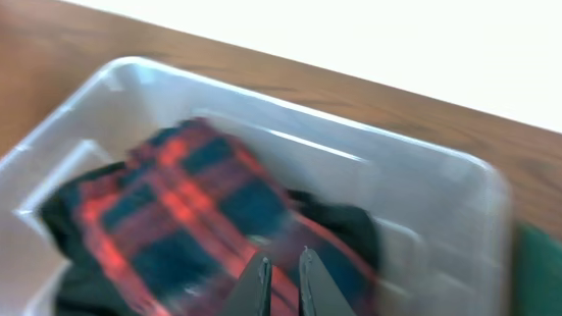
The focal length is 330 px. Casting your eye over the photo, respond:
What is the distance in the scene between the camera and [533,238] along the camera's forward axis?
335 mm

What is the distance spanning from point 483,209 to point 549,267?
11.9cm

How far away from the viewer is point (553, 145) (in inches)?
17.46

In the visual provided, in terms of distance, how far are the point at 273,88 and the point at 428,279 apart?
334 millimetres

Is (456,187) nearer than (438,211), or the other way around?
(456,187)

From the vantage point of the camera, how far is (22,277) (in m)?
0.32

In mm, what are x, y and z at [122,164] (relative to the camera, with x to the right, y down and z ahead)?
(-156, 6, 327)

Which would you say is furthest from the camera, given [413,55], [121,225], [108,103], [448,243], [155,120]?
[413,55]

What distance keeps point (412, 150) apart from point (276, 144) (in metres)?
0.13

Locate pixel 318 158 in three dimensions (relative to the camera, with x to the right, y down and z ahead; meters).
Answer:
(0.038, 0.000, 0.328)

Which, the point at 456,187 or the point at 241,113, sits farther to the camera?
the point at 241,113

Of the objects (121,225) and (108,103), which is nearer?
(121,225)

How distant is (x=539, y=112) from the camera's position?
0.45 metres

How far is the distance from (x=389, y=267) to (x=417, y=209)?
0.07 meters

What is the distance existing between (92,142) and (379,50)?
1.268ft

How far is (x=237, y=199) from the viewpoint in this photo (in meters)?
0.27

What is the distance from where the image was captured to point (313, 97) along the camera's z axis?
1.635 feet

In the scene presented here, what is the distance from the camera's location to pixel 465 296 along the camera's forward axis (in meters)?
0.25

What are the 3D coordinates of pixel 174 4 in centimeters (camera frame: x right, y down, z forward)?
(-18.1, -26.3, 56.3)

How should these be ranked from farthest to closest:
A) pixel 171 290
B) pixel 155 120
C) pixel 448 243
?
pixel 155 120
pixel 448 243
pixel 171 290

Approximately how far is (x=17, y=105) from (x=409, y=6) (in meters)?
0.57

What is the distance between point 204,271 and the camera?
9.64 inches

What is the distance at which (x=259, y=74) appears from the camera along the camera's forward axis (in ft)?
1.74
